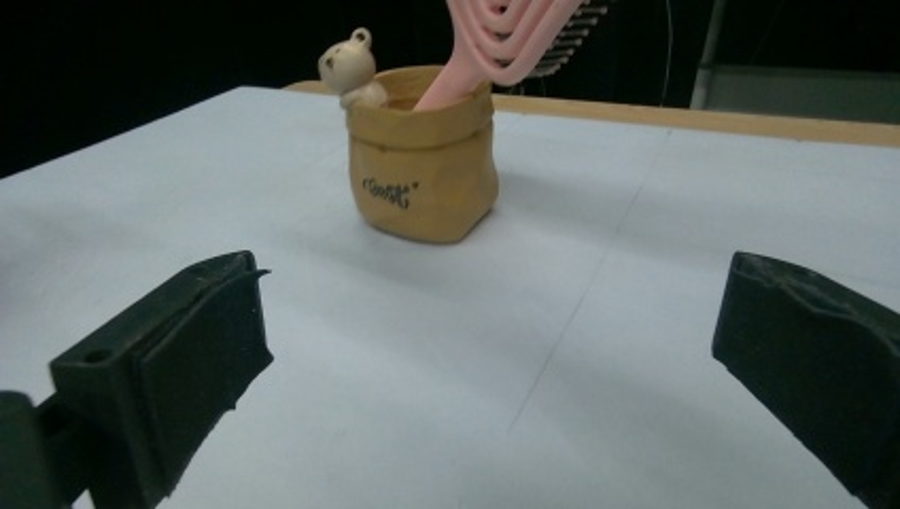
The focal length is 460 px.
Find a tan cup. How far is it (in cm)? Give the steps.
Location: (423, 172)
Endpoints: (351, 160), (491, 150)
Apparent size = √((491 - 351)² + (160 - 150)²) = 140 px
Real size ≈ 7.5 cm
Depth = focal length · real size / apparent size = 460 · 7.5 / 140 = 24.6 cm
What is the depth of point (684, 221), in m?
0.25
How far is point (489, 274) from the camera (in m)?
0.23
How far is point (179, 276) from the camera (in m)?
0.08
